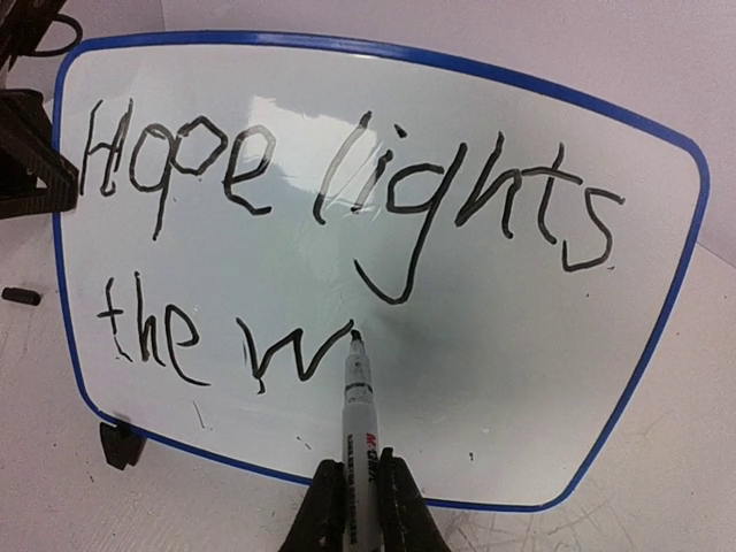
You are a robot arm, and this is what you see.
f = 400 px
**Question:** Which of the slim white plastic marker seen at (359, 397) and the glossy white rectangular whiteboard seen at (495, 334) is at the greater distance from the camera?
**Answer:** The glossy white rectangular whiteboard

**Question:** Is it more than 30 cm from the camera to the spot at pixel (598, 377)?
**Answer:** No

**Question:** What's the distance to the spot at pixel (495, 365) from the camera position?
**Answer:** 16.5 cm

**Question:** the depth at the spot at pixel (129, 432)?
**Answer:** 19.5 cm

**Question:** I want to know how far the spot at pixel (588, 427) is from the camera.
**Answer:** 17.4 cm

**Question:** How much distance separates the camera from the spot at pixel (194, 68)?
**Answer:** 13.2 cm

